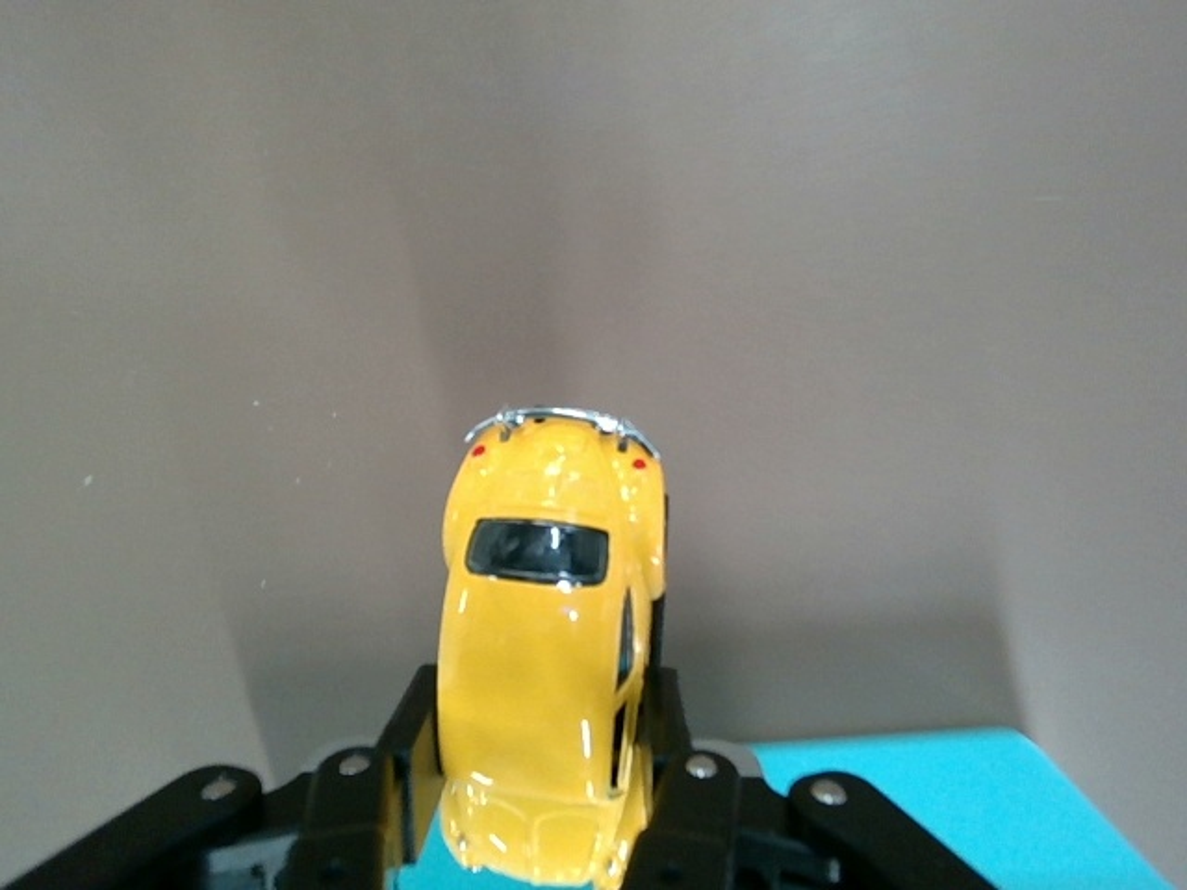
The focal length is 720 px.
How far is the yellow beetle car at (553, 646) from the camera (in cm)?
14.1
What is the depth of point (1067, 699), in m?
0.28
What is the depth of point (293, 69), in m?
0.27
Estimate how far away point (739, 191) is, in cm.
25.7
